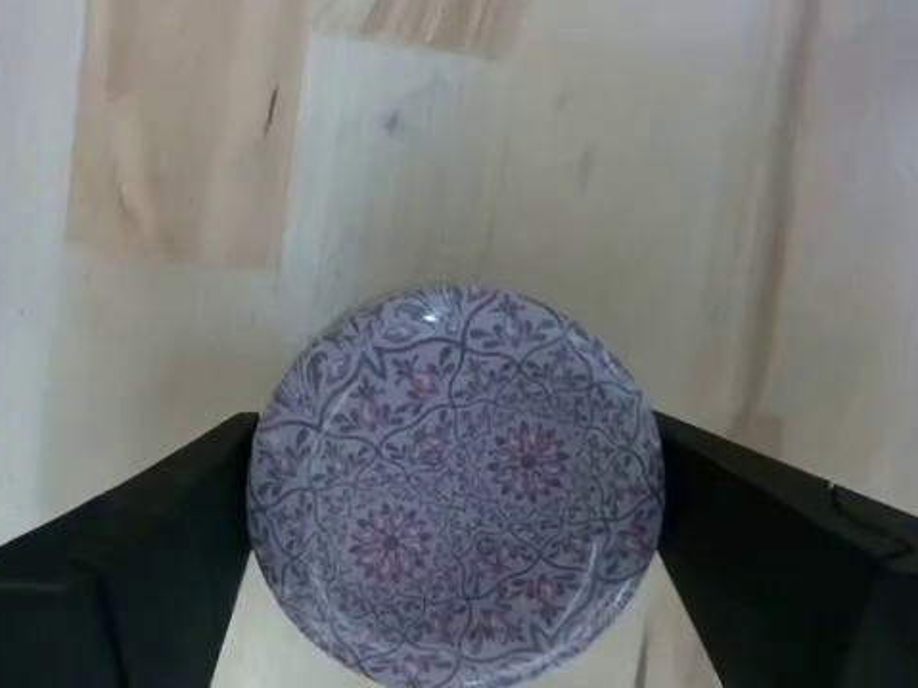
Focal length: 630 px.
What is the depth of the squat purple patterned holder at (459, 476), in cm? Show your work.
Physical size: about 5.9 cm
Edges: (250, 486), (662, 486)
Size in pixels = 662 - 250 = 412 px
Depth = focal length * physical size / size in pixels = 630 * 5.9 / 412 = 9.0 cm
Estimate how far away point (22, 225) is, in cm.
12.4
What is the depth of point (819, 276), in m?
0.129
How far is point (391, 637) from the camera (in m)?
0.091
